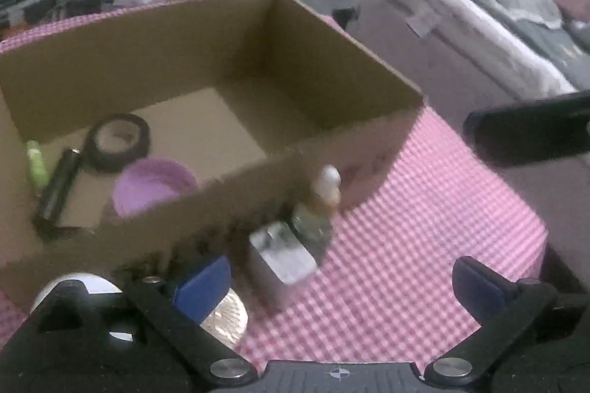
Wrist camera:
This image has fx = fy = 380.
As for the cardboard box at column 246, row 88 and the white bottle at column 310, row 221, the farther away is the cardboard box.
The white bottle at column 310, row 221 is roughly 1.0 in across.
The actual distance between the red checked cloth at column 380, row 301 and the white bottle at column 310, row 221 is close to 3.6 in.
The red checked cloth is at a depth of 10.9 in.
